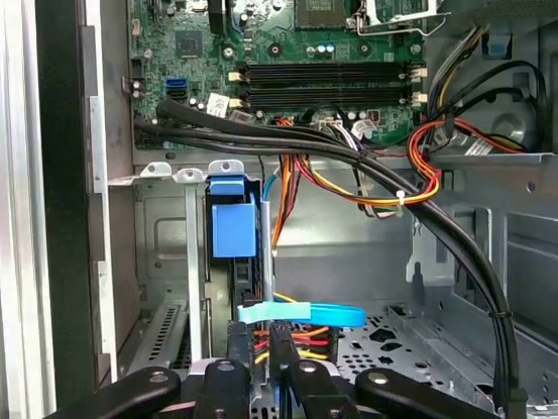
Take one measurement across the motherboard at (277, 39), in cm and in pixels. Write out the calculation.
Physical size ≈ 24.4 cm
Edge pixels: (129, 39), (422, 39)
Size in pixels = 422 − 129 = 293 px
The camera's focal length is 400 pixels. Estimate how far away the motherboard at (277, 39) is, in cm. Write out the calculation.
Distance from the camera = focal length × physical size ÷ size in pixels = 400 × 24.4 ÷ 293 = 33.3 cm
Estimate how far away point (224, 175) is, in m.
0.196
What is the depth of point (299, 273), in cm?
35.8
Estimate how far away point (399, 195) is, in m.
0.254
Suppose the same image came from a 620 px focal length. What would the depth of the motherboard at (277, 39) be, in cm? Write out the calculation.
Distance from the camera = focal length × physical size ÷ size in pixels = 620 × 24.4 ÷ 293 = 51.6 cm
